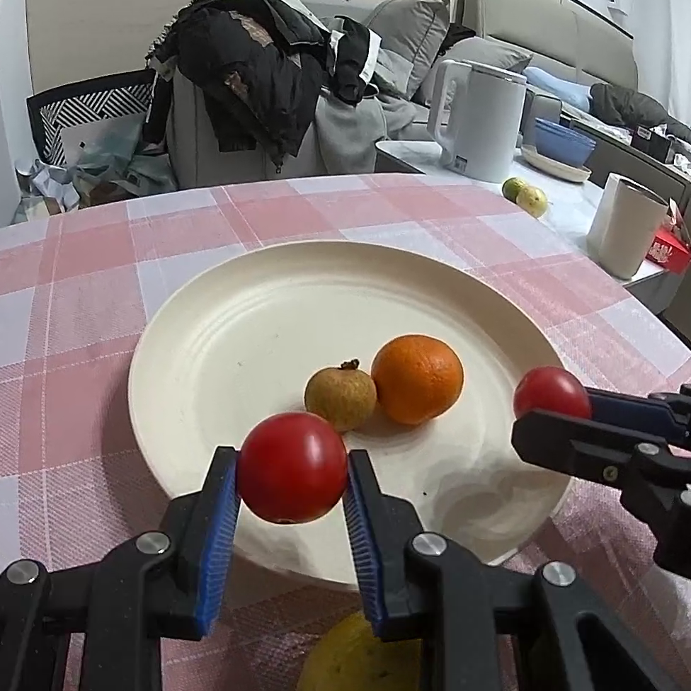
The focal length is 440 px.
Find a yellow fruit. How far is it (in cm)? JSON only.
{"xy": [352, 690], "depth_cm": 8.6}
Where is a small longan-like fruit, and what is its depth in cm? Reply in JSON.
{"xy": [341, 397], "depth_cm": 19.0}
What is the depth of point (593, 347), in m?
0.270
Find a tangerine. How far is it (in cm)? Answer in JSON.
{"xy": [418, 380], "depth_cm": 19.1}
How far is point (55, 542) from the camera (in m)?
0.154
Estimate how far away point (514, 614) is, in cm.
6.2
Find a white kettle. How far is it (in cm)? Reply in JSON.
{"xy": [481, 119], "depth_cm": 78.4}
